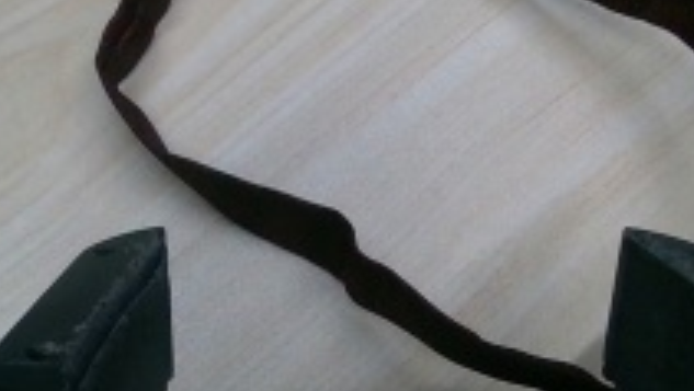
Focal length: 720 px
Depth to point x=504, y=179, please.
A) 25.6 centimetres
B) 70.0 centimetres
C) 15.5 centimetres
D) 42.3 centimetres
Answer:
C)
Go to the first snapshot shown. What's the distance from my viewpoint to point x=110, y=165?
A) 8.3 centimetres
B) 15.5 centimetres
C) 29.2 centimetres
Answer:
B)
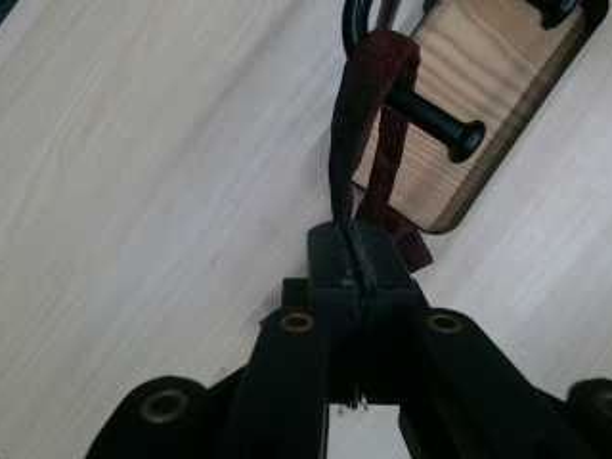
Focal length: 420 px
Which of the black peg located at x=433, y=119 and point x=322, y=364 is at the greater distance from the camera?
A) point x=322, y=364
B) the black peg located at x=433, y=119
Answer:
B)
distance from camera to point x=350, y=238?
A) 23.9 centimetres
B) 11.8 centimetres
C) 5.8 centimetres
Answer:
B)
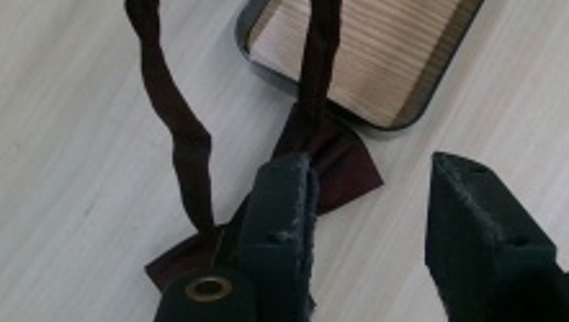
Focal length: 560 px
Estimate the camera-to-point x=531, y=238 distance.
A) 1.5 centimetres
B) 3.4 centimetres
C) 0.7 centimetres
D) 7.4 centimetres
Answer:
D)
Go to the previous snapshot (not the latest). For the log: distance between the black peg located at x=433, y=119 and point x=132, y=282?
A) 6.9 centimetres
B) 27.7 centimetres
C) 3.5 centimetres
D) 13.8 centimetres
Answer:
B)
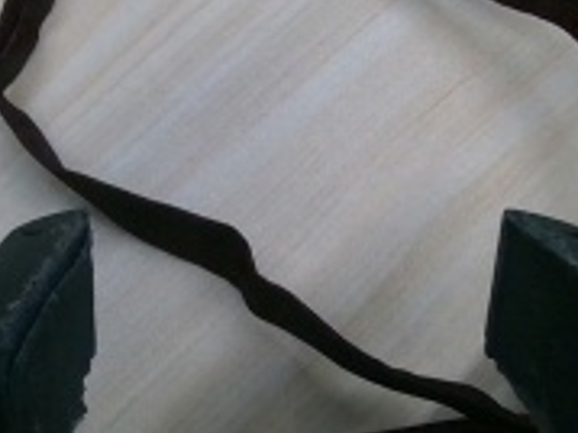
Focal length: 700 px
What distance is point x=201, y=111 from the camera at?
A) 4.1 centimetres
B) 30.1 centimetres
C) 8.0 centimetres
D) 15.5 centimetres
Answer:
D)
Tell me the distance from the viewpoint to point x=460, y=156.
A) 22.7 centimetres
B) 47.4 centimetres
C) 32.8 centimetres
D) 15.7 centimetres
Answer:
D)
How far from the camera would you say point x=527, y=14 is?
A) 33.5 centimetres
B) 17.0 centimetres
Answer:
B)
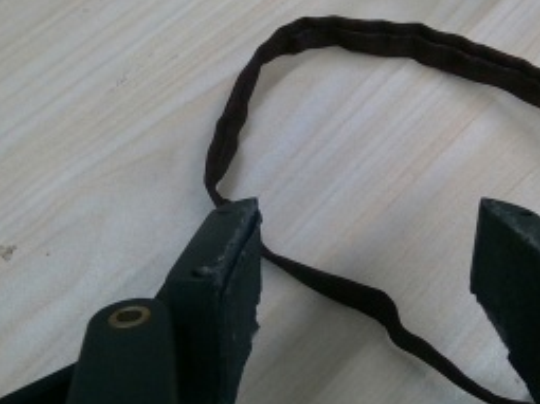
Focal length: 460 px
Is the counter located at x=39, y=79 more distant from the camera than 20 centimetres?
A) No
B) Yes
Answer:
A)
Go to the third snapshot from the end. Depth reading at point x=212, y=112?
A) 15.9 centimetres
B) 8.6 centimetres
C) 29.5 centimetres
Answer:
C)
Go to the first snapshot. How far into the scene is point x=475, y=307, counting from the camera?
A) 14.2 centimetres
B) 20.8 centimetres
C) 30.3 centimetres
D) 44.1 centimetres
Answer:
A)
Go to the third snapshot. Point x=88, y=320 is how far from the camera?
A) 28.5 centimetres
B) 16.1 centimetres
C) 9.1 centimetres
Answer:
A)
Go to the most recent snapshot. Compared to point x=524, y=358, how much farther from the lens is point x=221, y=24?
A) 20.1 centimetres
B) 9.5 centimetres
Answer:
B)
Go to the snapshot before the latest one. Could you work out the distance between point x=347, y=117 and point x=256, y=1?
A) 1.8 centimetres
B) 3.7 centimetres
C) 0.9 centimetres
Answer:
B)
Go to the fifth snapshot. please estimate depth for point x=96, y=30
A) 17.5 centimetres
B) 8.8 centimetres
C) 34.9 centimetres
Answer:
A)
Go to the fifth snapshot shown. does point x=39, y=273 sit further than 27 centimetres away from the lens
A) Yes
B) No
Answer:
B)
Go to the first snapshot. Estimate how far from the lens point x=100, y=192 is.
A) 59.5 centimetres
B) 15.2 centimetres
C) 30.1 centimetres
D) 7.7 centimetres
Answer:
B)
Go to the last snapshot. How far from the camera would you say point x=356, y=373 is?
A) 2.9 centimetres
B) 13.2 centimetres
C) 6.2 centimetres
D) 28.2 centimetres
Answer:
B)
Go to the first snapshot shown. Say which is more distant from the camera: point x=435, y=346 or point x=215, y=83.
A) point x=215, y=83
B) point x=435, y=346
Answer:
A)
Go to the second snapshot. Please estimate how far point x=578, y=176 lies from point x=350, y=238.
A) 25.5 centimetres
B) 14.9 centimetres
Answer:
A)
